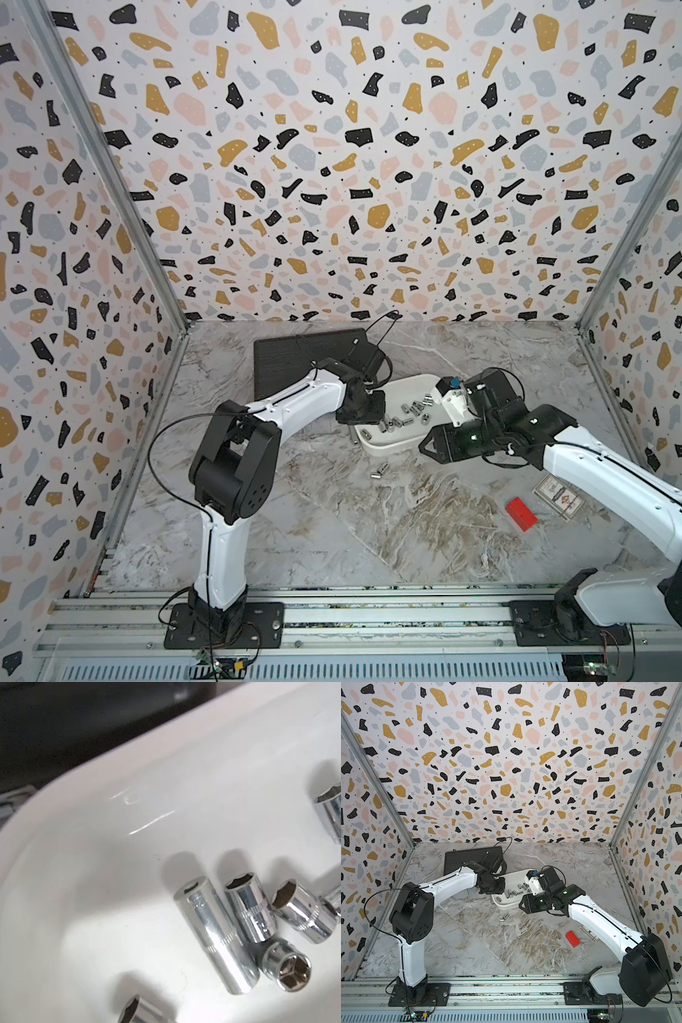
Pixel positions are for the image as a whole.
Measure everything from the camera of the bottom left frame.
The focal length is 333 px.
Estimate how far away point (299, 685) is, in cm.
7.5
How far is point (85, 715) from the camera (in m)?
0.072
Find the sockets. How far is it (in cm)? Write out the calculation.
Pixel: (244, 909)
Edge pixels: (235, 916), (268, 901)
Size in the image = √((268 - 235)² + (916 - 901)²) = 36 px
True size ≈ 1.5 cm
Distance from the camera = focal length · true size / size in the image = 333 · 1.5 / 36 = 13.9 cm
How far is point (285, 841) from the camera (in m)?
0.148
